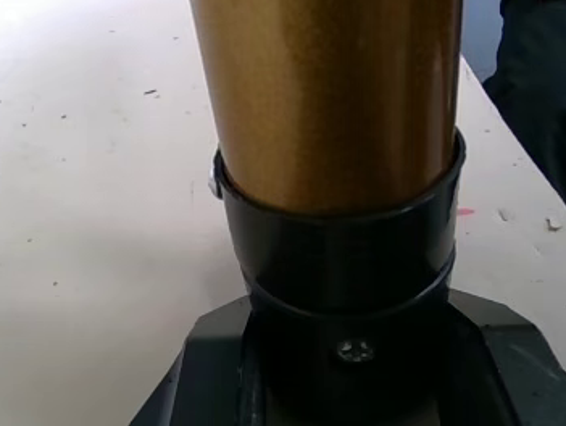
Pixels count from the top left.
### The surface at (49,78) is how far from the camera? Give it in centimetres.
About 16.5 centimeters.

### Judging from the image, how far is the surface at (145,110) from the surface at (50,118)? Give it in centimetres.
Close to 2.3 centimeters.

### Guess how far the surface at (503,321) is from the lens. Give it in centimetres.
7.6 centimeters.

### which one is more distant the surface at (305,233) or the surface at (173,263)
It would be the surface at (173,263).

